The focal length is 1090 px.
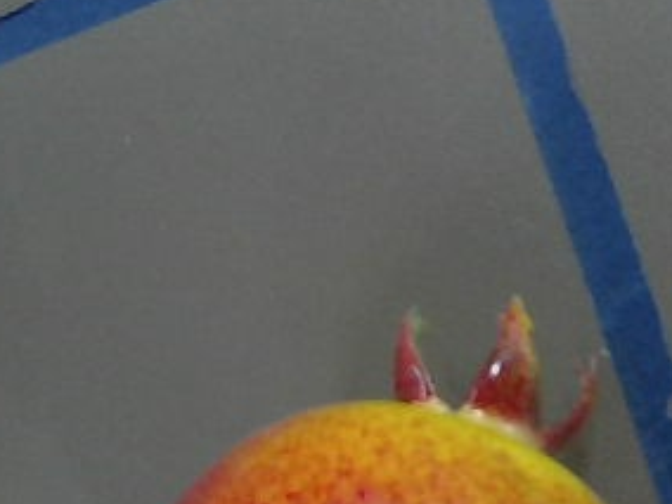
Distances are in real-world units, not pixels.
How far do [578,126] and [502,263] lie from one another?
0.03 meters

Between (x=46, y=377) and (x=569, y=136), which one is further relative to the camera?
(x=46, y=377)

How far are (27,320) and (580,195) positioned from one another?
11.0 cm

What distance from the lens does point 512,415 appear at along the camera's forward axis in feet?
0.55

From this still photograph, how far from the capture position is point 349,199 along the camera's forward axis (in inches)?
7.94

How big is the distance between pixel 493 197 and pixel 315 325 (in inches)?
1.59

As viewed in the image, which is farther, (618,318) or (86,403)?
(86,403)

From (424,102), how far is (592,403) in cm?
6.0

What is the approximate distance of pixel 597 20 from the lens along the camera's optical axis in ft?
0.62

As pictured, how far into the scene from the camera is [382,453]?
0.15m

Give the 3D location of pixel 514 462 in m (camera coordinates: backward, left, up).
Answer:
(-0.150, -0.024, -0.028)

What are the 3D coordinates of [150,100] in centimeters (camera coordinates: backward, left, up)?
(-21.0, 3.6, 2.9)

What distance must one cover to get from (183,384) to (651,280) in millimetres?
88

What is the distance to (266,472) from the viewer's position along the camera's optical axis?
15.1 cm

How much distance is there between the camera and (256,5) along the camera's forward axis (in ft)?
0.67

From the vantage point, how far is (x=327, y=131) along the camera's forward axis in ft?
0.66

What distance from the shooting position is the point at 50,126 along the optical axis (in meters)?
0.21

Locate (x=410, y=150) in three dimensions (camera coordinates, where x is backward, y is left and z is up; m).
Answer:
(-0.198, -0.014, 0.019)

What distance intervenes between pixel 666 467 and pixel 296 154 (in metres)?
0.08

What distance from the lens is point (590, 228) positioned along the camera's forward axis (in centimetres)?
19.1
